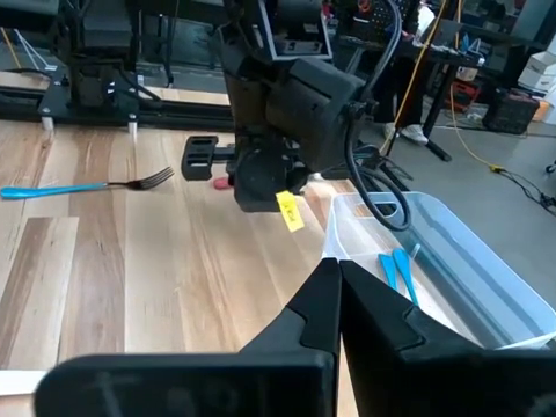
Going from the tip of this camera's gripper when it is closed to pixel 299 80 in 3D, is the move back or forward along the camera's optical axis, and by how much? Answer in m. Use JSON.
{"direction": "forward", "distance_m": 0.187}

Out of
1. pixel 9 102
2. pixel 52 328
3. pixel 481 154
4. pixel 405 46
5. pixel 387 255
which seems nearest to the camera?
pixel 52 328

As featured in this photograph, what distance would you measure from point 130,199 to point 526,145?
4.626 metres

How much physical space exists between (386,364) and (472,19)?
5217 millimetres

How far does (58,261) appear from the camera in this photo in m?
0.351

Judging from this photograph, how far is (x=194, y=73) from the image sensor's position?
3452 mm

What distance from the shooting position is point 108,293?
332 mm

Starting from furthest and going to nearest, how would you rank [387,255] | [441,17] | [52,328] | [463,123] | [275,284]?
[463,123]
[441,17]
[387,255]
[275,284]
[52,328]

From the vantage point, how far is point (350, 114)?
11.14 inches

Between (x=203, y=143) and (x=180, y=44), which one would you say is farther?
(x=180, y=44)

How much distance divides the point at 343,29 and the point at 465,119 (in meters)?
2.638

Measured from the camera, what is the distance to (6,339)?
11.18 inches

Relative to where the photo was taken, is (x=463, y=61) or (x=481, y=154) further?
(x=481, y=154)

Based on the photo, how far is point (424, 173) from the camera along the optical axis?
282.1 centimetres

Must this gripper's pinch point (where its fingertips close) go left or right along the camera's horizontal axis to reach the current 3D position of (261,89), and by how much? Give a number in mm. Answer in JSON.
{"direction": "left", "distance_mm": 33}

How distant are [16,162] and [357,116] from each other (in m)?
0.407

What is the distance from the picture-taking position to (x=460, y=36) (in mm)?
3038

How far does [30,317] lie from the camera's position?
0.301 metres

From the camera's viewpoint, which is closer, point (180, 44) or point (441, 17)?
point (441, 17)

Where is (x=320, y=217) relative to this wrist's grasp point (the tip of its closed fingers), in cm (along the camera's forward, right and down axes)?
(38.1, 3.7, -0.7)

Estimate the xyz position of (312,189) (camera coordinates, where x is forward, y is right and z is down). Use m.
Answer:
(0.544, 0.051, -0.028)

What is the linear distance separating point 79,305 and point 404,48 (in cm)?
252.9

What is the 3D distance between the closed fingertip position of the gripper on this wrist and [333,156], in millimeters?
209

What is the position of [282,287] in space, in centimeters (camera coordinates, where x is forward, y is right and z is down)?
(37.4, 0.5, 7.9)

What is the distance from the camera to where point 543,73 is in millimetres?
4515

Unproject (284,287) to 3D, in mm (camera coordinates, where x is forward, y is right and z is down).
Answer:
(375, 7, 79)

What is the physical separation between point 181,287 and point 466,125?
173.56 inches
